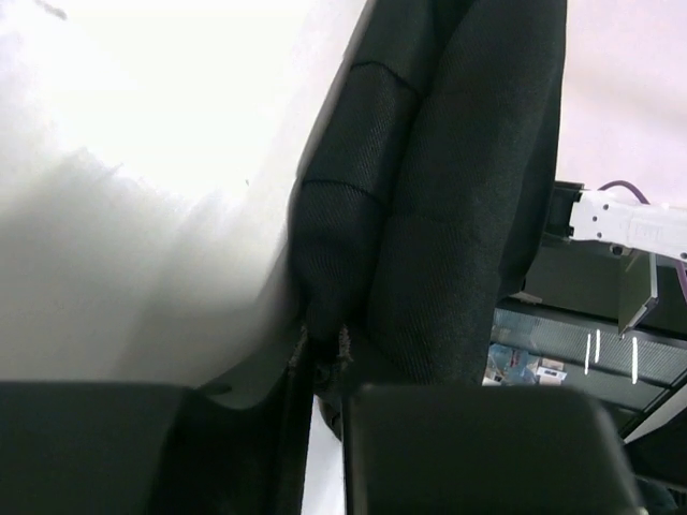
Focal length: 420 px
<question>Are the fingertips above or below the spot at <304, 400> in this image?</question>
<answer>Above.</answer>
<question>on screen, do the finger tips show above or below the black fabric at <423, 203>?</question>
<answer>Below.</answer>
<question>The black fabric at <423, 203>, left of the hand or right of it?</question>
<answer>Right.</answer>
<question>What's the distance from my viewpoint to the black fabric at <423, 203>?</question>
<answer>12.8 cm.</answer>
